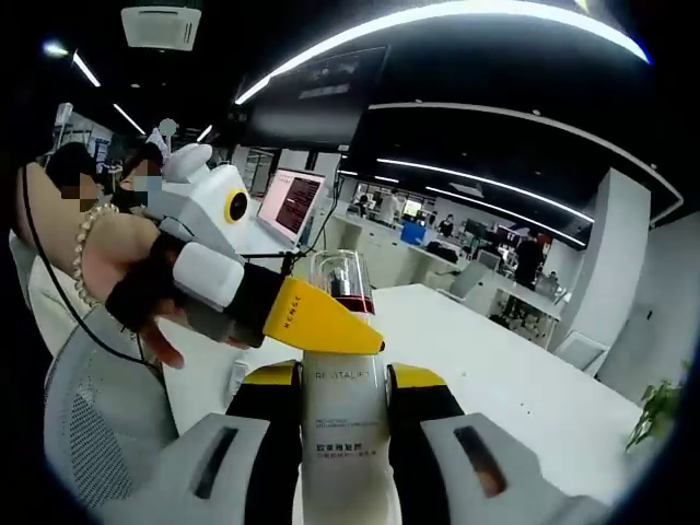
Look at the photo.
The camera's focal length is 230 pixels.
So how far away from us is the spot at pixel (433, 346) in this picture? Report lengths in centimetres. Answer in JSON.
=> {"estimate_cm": 62.0}
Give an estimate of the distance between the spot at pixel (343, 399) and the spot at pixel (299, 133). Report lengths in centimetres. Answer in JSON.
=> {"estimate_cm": 69.3}
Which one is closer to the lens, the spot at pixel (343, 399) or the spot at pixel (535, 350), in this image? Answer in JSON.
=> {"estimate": "spot at pixel (343, 399)"}
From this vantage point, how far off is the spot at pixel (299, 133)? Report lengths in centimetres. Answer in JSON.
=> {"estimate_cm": 60.1}
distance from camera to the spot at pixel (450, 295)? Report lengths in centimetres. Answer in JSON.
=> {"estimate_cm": 186.3}
